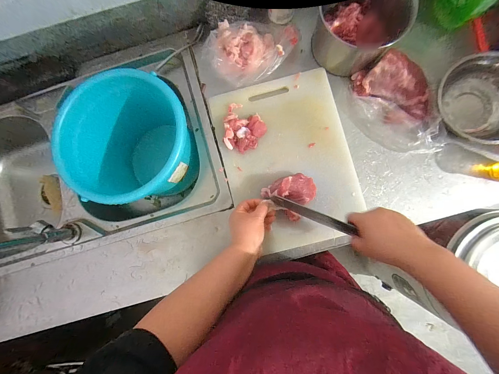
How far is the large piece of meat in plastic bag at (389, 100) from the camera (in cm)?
48.0
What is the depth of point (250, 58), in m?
0.47
